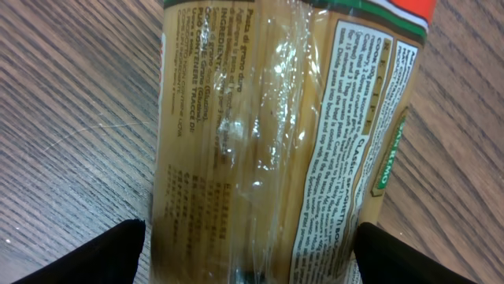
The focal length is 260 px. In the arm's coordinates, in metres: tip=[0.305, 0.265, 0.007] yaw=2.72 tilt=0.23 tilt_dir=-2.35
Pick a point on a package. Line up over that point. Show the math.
Package: pixel (289, 71)
Spot straight below the gripper: (249, 234)
Error right in the picture ≈ 0.008 m
Error up in the picture ≈ 0.057 m
Picture right, in the arm's axes = (cos(yaw), sin(yaw)) = (cos(2.72), sin(2.72)) = (-0.912, 0.409)
Picture up, in the arm's axes = (-sin(yaw), cos(yaw)) = (-0.409, -0.912)
Move = error right · picture right + error up · picture up = 0.008 · (-0.912, 0.409) + 0.057 · (-0.409, -0.912) = (-0.031, -0.049) m
Goal = tip + move = (0.305, 0.265) + (-0.031, -0.049) = (0.274, 0.216) m
Length of the move = √((-0.031)² + (-0.049)²) = 0.058 m
Already lined up (within 0.02 m)? 0.058 ≥ 0.02, so no
